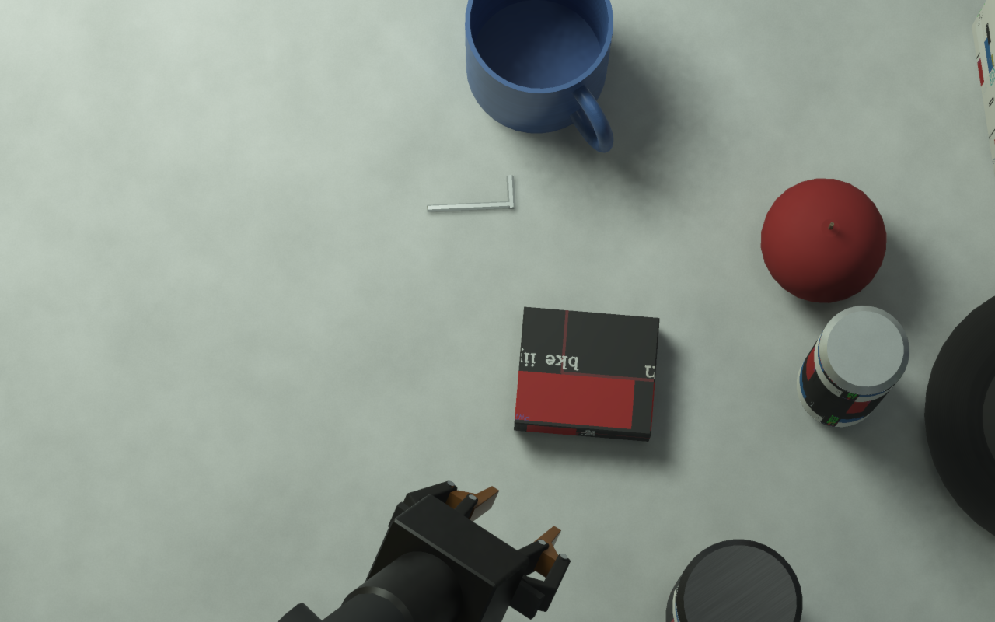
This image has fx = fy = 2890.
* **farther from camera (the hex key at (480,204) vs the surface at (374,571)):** the hex key at (480,204)
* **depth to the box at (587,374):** 1.8 m
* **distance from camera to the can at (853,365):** 1.7 m
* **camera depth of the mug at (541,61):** 1.9 m
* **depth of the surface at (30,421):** 1.8 m
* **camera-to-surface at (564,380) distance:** 1.8 m
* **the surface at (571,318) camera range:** 1.8 m
